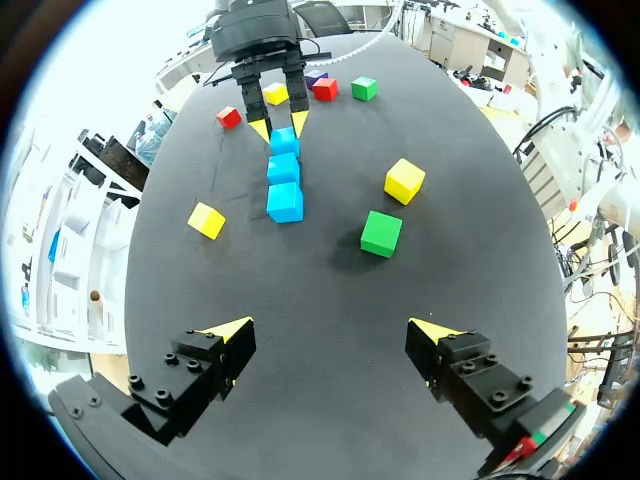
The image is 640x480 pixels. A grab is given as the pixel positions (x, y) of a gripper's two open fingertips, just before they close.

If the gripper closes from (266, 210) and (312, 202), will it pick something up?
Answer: Yes

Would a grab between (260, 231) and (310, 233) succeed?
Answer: No

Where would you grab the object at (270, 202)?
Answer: [[281, 242], [291, 177]]

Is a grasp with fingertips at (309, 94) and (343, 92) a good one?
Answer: Yes

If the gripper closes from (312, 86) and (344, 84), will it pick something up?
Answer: No

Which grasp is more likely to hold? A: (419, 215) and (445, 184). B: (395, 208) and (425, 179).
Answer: B

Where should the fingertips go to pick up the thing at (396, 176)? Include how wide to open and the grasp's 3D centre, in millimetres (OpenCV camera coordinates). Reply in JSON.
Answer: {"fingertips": [[383, 173], [423, 201]], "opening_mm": 54, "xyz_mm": [79, -62, 211]}

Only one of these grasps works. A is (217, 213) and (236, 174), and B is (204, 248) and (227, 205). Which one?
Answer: B

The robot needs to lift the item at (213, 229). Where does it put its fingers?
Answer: [[197, 241], [224, 205]]

